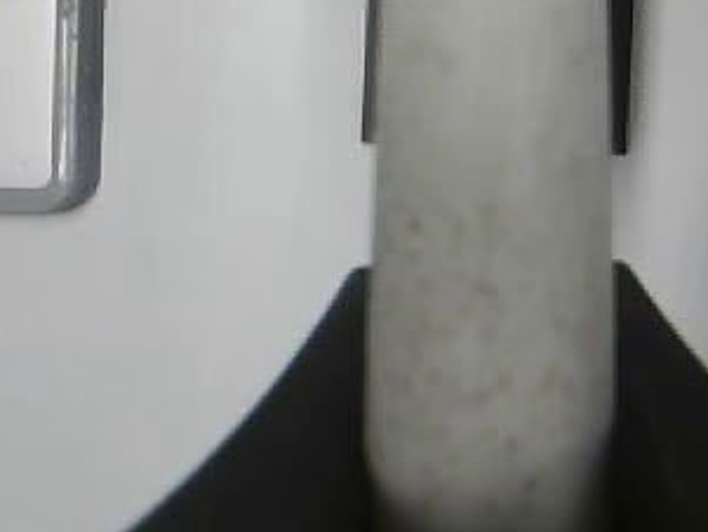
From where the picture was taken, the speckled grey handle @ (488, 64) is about 0.09 m away.
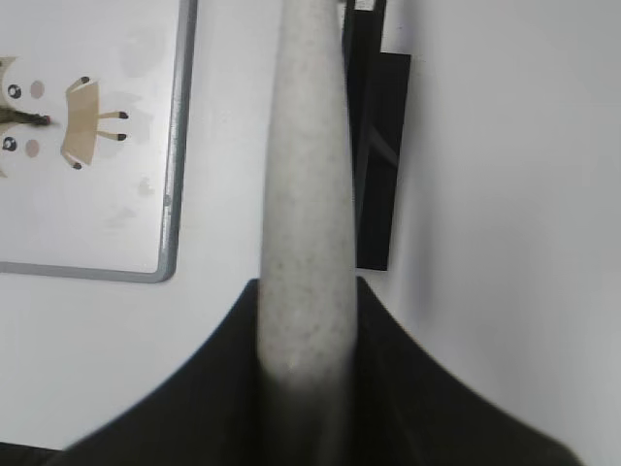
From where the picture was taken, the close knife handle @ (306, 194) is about 0.09 m away.
